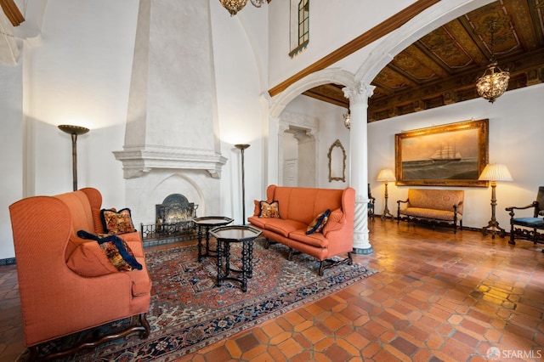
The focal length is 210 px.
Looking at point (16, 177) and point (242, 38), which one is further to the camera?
point (242, 38)

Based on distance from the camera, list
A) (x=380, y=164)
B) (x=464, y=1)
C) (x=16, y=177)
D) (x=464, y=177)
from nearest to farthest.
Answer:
(x=464, y=1) < (x=16, y=177) < (x=464, y=177) < (x=380, y=164)

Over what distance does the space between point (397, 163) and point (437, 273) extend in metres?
4.50

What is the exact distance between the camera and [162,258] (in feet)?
11.1

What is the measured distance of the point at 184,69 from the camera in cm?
459

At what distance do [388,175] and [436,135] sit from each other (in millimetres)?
1583

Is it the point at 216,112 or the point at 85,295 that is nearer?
the point at 85,295

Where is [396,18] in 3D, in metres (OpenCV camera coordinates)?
(1.78, -2.33, 3.07)

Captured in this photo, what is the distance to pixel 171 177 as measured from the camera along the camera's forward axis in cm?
483

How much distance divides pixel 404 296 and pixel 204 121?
4.63 m

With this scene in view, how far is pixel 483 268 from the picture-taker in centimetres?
303

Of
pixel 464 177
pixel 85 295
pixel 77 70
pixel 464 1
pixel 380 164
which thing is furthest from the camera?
pixel 380 164

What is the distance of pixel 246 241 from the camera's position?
8.23 ft

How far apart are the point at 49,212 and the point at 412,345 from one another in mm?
2650

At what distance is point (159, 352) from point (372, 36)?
182 inches

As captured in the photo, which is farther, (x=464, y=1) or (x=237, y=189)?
(x=237, y=189)

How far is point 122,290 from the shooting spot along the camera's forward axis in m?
1.56

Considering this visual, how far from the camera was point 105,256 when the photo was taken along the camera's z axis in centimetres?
155

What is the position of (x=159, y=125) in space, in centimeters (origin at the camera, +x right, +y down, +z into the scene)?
(-228, -112, 434)

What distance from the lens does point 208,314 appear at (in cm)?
196

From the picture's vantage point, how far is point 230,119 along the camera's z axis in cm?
555

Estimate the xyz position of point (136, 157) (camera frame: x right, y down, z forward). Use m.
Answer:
(-2.60, -0.45, 4.11)

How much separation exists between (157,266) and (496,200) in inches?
279
